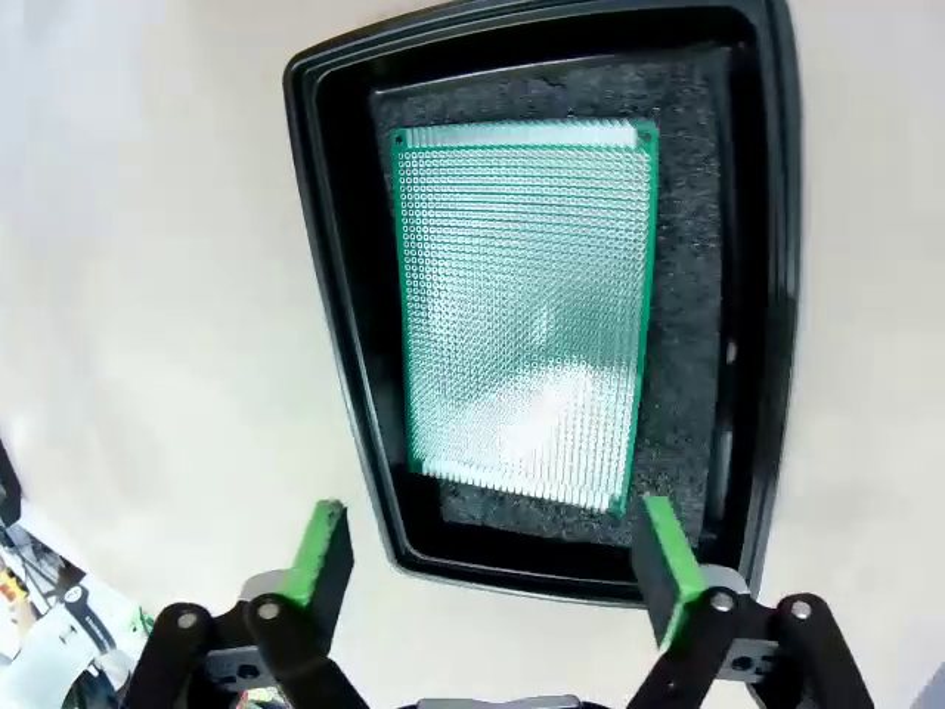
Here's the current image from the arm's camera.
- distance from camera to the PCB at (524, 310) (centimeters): 16.1
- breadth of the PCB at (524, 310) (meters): 0.079
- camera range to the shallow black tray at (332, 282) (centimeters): 16.2
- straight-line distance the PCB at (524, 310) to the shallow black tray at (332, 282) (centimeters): 6.1
